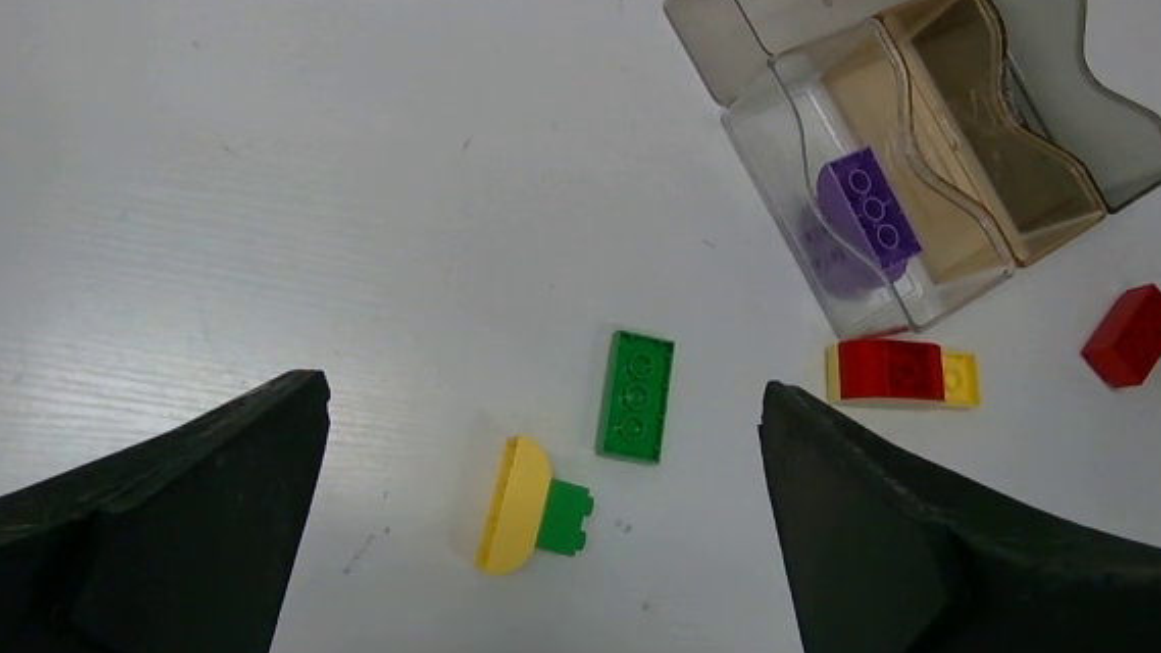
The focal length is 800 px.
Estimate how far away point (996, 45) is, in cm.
46.6
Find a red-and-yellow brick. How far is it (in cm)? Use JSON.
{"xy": [898, 370], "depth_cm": 42.9}
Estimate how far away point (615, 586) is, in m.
0.39
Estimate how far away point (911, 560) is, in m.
0.08
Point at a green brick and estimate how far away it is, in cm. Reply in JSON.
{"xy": [633, 392], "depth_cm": 41.1}
